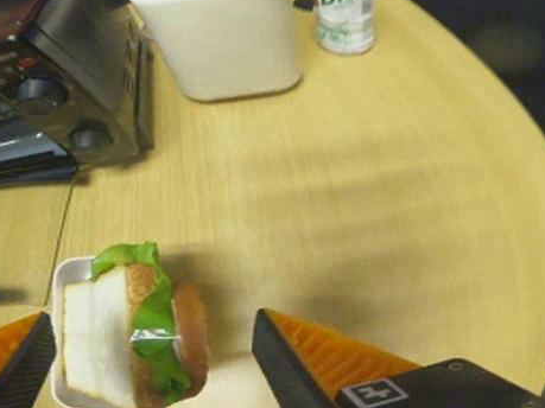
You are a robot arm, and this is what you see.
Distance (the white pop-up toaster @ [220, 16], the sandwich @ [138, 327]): 26.6cm
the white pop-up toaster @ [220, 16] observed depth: 27.8cm
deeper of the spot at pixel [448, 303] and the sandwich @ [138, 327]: The spot at pixel [448, 303]
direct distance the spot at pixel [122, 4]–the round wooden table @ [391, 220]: 39.0cm
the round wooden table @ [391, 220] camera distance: 30.8cm
